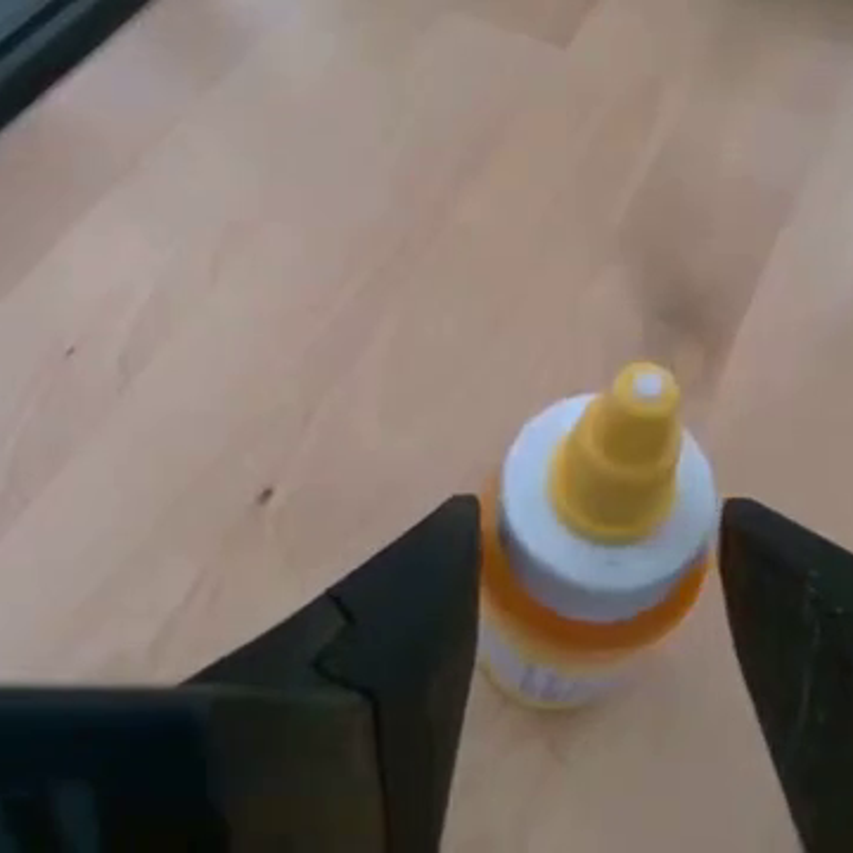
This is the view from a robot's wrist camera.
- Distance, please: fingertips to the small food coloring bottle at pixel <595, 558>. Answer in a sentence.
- The distance separating the small food coloring bottle at pixel <595, 558> from the fingertips is 0.9 centimetres.
